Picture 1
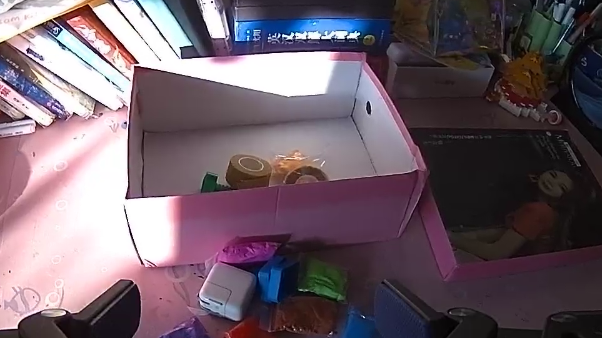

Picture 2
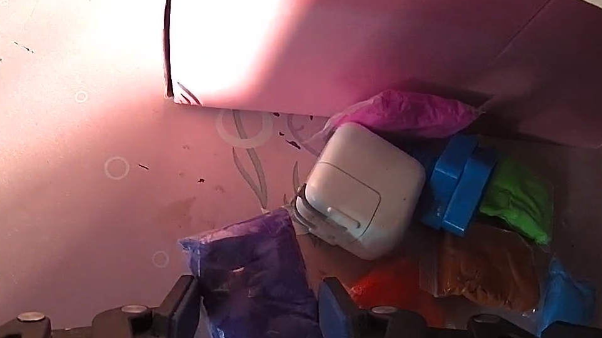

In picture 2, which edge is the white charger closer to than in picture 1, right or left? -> Right.
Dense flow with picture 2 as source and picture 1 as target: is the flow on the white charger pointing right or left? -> Left.
